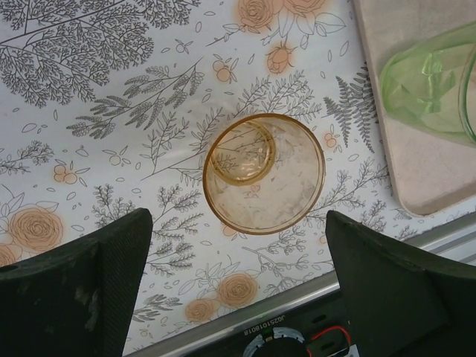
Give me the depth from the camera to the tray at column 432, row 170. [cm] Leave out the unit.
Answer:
28
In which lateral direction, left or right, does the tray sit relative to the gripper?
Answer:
right
